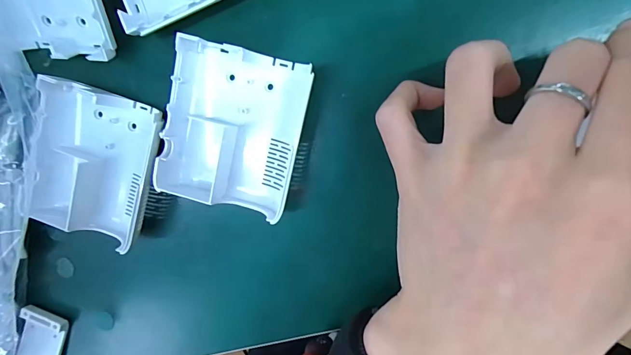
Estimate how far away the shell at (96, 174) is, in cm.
19.6
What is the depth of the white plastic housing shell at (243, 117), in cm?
18.4
